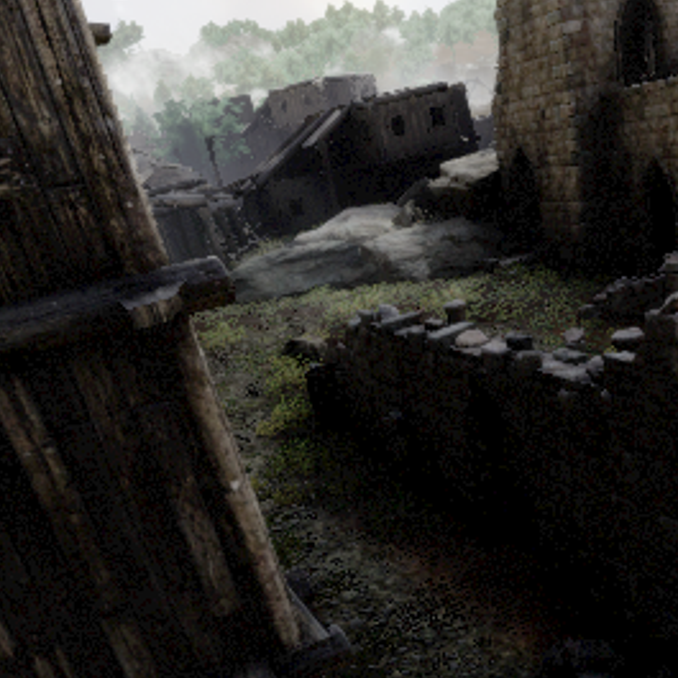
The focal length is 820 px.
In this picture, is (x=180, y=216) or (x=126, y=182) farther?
(x=180, y=216)

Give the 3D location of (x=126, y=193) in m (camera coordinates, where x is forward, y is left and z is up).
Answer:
(5.18, 1.26, 0.82)

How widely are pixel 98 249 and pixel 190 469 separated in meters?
1.48

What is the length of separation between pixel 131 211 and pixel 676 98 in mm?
25449

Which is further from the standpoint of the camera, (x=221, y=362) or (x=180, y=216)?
(x=180, y=216)

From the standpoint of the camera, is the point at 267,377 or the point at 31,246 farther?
the point at 267,377

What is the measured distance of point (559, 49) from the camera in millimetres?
30221

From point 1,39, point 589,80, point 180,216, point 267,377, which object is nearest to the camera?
point 1,39

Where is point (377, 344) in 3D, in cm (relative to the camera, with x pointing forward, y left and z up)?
(1843, -86, -23)

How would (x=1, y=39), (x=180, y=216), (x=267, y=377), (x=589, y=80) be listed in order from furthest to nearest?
1. (x=180, y=216)
2. (x=589, y=80)
3. (x=267, y=377)
4. (x=1, y=39)

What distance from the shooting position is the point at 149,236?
5265 millimetres

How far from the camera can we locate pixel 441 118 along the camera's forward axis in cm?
4613

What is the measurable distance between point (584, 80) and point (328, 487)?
1886 cm

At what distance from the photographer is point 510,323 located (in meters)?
27.2

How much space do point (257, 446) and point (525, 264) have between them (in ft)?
49.9

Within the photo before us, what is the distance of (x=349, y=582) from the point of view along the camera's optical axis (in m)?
14.9

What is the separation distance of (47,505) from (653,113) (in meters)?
27.1

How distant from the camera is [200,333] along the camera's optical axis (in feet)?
96.7

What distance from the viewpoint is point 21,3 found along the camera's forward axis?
194 inches

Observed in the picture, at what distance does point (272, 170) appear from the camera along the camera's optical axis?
47403 millimetres

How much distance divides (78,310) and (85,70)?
1.34 m

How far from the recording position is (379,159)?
1770 inches

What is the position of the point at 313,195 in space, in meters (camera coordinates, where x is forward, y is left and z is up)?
(48.57, 1.38, 7.62)
